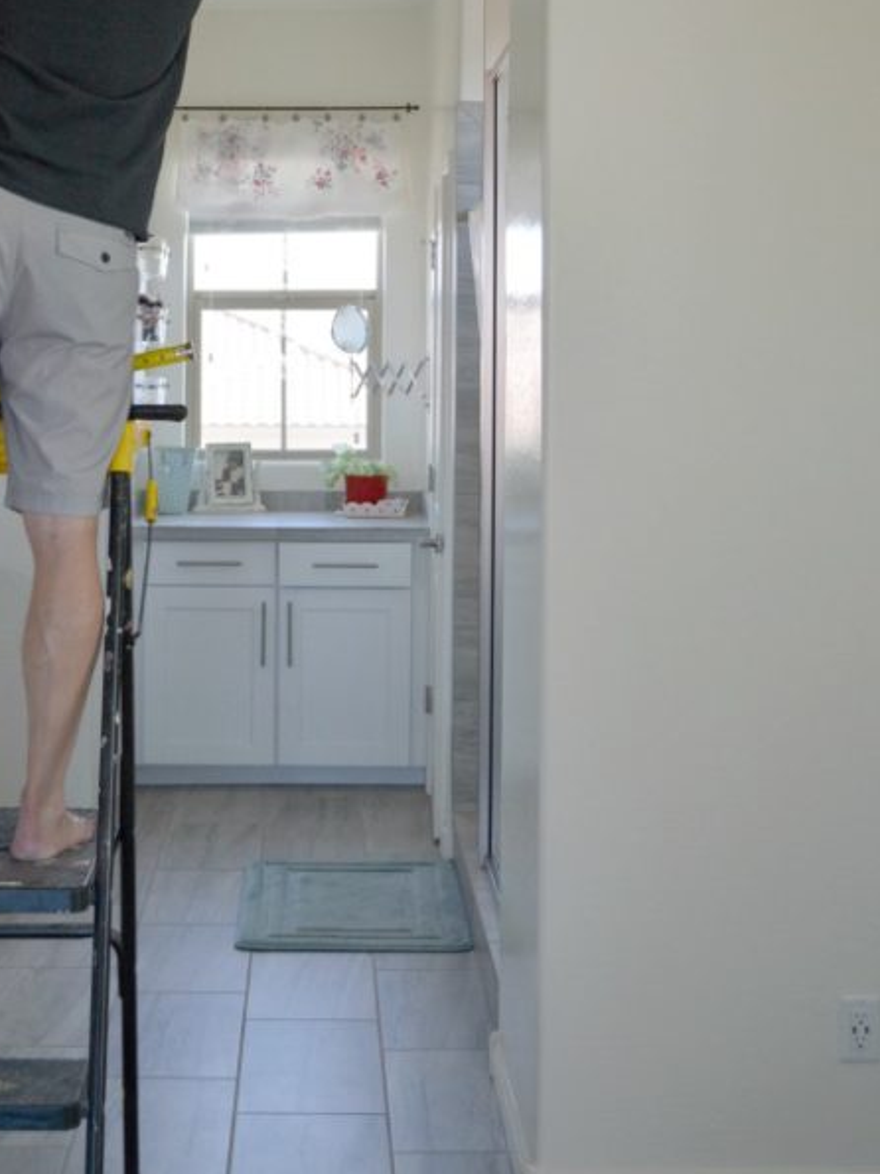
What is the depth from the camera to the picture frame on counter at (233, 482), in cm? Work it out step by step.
Edges: (230, 443), (230, 512)
Physical size across the line of sight ≈ 26.0 cm
Size in pixels = 512 - 443 = 69 px
Focal length ≈ 1730 px
Distance = focal length · physical size / size in pixels = 1730 · 26.0 / 69 = 651.9 cm
